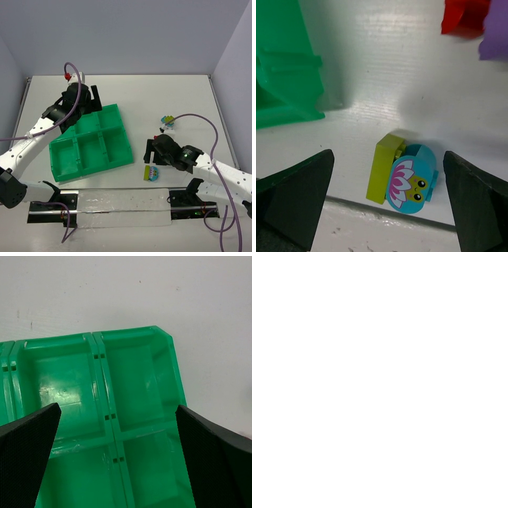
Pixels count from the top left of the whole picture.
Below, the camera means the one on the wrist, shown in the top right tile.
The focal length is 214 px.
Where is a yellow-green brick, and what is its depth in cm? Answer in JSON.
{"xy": [388, 168], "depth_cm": 20.1}
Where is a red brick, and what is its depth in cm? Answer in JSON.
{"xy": [464, 13], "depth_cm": 14.4}
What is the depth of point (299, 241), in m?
0.101
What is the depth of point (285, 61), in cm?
17.4
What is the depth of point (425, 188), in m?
0.194
